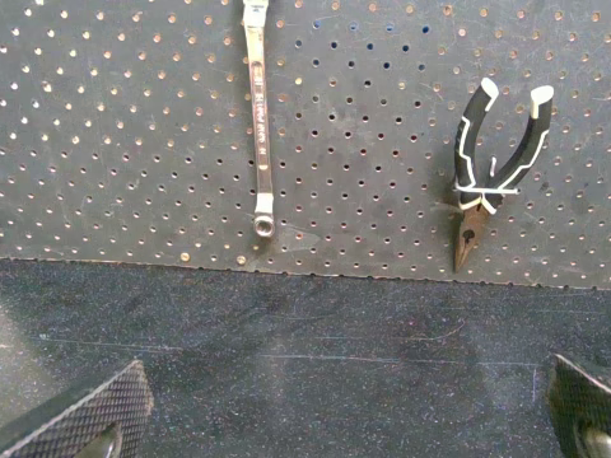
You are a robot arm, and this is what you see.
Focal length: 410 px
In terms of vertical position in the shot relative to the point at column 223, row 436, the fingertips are further up.
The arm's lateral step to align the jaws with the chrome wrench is 7.6 cm to the left.
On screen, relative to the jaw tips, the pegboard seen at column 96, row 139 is higher.
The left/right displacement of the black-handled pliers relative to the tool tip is 9.4 cm to the right.
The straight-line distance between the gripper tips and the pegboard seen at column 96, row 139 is 32.5 cm.
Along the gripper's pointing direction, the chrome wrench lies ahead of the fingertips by 24.7 cm.
